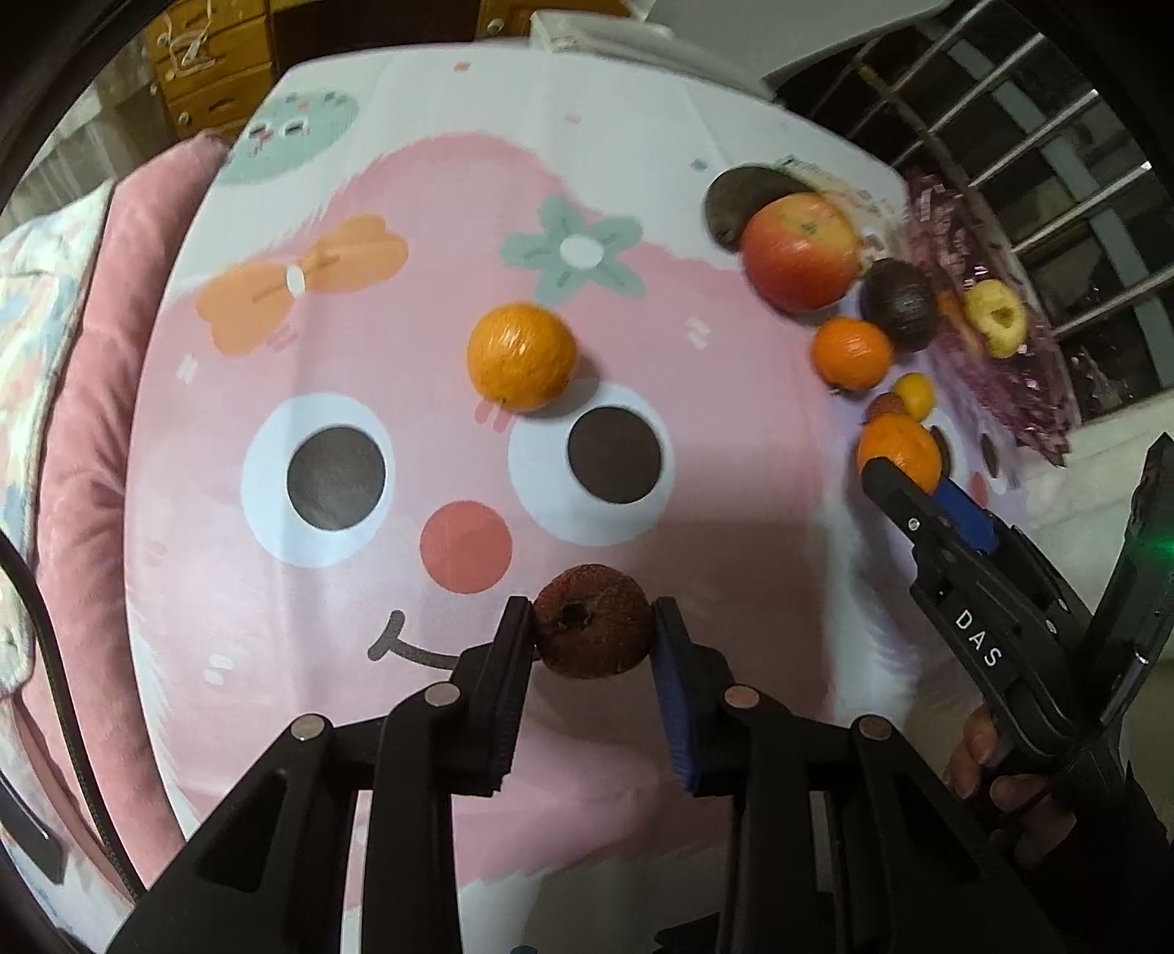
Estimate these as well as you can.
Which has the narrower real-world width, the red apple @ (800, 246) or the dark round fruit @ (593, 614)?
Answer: the dark round fruit
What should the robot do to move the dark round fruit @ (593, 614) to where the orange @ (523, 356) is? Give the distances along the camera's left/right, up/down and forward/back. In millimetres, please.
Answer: left 22 millimetres, up 73 millimetres, forward 40 millimetres
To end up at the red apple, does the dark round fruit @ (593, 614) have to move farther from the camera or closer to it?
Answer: farther
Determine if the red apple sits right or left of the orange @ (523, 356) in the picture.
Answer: right
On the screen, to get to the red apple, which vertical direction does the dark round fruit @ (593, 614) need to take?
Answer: up
